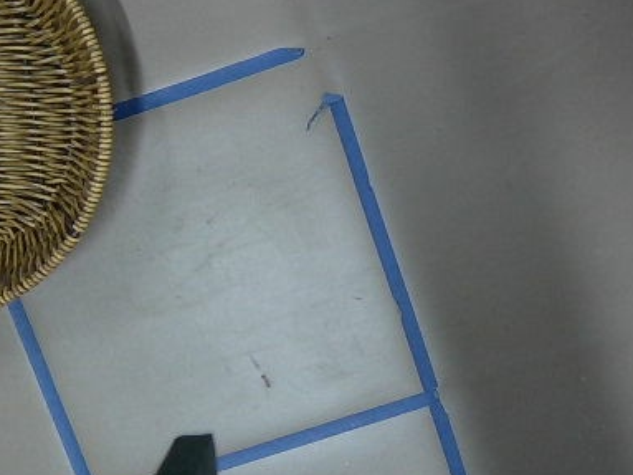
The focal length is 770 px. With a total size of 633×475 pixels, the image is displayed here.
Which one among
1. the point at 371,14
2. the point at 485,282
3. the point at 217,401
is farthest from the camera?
the point at 217,401

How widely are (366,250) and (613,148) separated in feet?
0.549

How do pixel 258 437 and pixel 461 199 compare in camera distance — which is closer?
pixel 461 199

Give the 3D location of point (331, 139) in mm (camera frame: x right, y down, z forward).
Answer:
(9, -60, 476)

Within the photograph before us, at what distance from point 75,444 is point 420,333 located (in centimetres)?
24.2

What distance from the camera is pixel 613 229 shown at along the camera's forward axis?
47.5 cm

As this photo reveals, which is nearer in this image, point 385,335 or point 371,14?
point 371,14

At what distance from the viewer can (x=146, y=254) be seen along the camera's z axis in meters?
0.502

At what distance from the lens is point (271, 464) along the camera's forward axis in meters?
0.527

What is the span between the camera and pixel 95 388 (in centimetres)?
52.5

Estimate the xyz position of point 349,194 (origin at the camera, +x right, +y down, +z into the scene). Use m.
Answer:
(0.021, -0.027, 0.483)

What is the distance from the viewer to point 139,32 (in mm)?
471

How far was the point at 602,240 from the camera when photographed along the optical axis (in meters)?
0.477

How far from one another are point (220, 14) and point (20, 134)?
0.143 m

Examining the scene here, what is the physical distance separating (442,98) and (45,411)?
0.329 metres

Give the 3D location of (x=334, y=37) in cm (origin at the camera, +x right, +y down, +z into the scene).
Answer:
(1.1, -12.1, 46.2)

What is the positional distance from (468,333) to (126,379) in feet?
0.740

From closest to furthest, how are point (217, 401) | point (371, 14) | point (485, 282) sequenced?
point (371, 14) < point (485, 282) < point (217, 401)

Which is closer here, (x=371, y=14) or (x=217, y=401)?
(x=371, y=14)

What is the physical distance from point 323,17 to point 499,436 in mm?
293

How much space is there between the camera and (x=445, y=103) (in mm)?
466

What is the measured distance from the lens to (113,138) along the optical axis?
48.6cm

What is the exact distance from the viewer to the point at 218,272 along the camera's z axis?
1.643 ft
